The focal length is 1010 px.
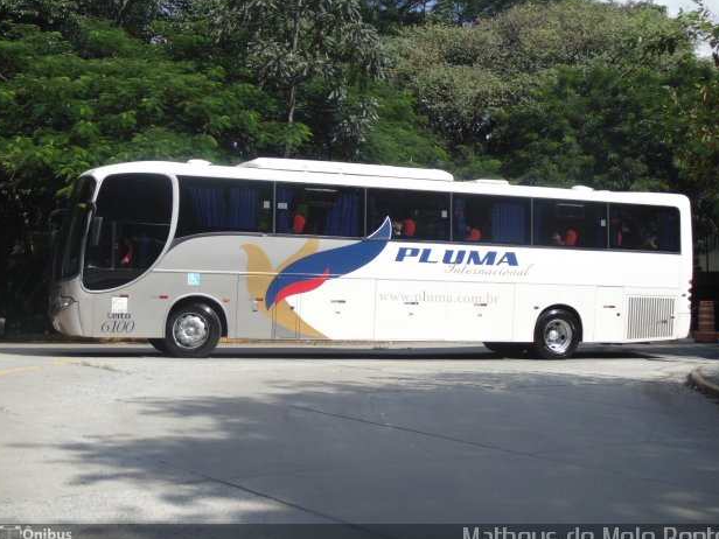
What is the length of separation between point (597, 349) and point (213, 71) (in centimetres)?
1163

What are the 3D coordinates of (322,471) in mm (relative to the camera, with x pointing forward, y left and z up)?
(7854, 285, -1572)

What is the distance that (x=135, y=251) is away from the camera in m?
17.6

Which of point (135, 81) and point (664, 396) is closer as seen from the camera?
point (664, 396)

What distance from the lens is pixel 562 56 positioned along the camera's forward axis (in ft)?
126

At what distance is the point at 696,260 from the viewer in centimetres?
3671

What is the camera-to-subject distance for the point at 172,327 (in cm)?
1773

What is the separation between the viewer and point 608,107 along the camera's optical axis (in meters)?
32.7

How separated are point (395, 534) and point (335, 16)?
69.9 ft

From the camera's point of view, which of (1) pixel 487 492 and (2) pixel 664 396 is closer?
(1) pixel 487 492

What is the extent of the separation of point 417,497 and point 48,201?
72.0 feet

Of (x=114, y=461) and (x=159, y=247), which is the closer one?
(x=114, y=461)

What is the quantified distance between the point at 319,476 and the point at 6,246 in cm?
2293

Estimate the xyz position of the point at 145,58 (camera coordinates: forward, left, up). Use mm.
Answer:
(25994, 5493, 5403)

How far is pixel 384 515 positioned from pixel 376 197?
1278 centimetres

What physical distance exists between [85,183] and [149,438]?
9.65 metres

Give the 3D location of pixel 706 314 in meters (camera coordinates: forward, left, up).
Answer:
(28.08, -9.63, -1.25)

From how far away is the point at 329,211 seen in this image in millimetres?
18723

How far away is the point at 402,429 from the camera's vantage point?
10002mm

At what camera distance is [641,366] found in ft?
60.8

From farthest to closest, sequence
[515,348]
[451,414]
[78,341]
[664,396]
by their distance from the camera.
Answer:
[78,341], [515,348], [664,396], [451,414]

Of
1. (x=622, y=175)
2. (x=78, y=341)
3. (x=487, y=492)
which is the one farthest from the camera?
(x=622, y=175)

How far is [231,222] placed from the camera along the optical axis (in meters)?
18.1
